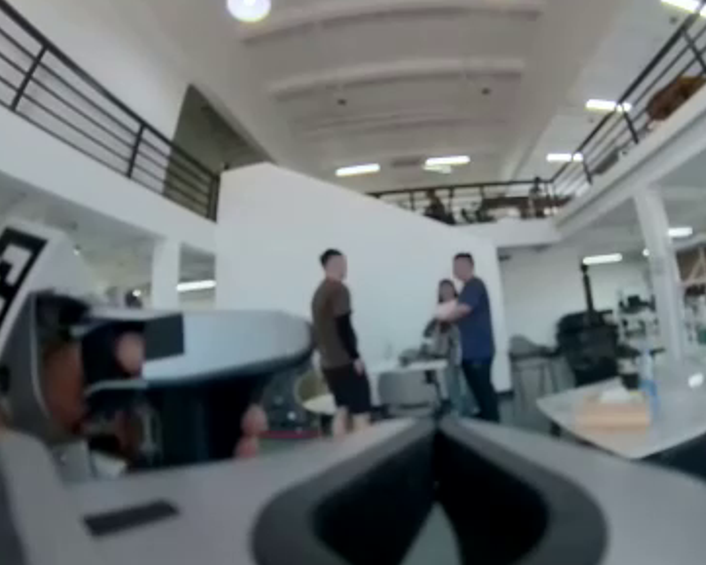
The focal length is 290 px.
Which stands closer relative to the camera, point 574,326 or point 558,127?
point 574,326

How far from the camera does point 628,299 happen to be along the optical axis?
556.7cm

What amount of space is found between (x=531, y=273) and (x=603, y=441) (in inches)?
233.36

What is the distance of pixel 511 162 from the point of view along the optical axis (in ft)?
22.033

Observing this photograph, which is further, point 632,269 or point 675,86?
point 632,269

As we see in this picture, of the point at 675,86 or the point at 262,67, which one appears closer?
the point at 675,86

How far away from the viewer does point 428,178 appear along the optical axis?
8.047 metres

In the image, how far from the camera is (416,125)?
6.687 metres

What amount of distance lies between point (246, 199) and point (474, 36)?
5.041 m

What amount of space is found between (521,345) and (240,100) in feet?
20.130

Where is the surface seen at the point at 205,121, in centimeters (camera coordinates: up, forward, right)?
(331.0, 576.3, -325.8)

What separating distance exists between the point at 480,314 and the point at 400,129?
613.1cm

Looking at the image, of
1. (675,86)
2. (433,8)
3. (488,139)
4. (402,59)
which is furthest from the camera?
(488,139)

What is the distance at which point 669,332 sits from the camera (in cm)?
193.1

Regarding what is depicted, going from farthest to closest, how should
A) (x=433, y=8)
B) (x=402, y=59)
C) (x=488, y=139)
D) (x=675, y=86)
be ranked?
(x=488, y=139)
(x=402, y=59)
(x=433, y=8)
(x=675, y=86)

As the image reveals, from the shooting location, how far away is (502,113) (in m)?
5.995

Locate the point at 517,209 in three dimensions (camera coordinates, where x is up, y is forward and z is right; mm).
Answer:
(1477, 5046, 3190)

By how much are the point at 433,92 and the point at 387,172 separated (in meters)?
2.971

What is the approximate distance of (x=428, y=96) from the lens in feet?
18.888

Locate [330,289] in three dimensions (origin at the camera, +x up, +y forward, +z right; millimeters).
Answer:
(-49, 2149, -162)

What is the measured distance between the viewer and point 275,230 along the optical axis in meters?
4.011

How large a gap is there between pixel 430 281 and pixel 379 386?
1695mm

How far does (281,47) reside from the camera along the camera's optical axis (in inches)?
187.70
